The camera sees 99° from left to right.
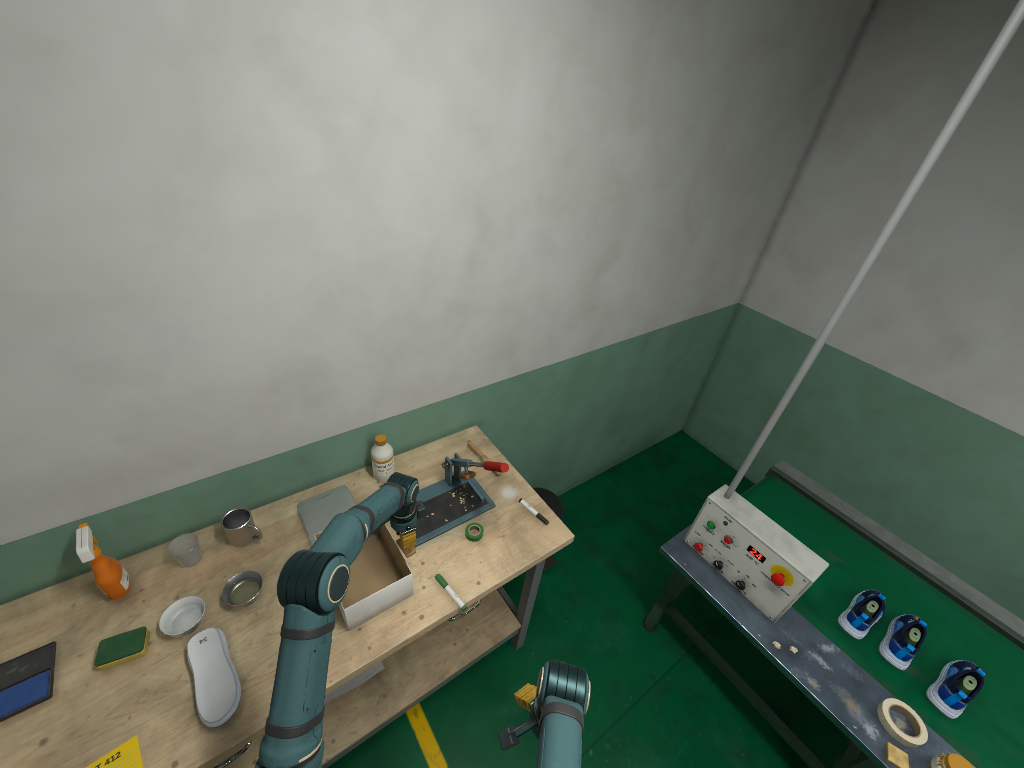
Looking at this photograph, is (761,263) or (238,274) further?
(761,263)

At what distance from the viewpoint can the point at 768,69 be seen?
1.787m

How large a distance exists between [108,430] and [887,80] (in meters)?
3.197

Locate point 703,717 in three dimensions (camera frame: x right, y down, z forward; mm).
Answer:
(829, 1444, 1907)

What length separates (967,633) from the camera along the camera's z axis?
158.5cm

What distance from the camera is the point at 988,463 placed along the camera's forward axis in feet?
6.752

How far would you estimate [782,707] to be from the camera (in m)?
1.970

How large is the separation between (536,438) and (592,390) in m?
0.396

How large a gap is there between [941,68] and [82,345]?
312.9cm

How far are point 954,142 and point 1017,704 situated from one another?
2116 millimetres

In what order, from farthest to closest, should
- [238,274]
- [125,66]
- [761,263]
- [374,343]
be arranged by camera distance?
[761,263] > [374,343] > [238,274] > [125,66]

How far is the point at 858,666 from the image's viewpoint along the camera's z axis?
1414mm

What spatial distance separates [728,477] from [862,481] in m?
0.760

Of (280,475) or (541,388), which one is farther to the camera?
(541,388)

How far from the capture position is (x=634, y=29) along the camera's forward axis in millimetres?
1339

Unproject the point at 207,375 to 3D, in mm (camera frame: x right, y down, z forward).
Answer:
(-801, -22, 1159)

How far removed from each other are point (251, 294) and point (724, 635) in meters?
2.519

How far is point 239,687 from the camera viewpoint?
106.2 cm

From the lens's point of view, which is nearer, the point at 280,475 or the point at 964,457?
the point at 280,475

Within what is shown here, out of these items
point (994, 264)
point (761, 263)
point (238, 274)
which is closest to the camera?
point (238, 274)

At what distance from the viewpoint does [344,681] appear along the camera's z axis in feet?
3.695

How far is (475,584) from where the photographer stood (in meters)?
1.345

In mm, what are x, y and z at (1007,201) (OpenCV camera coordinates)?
(2019, -744, 1794)
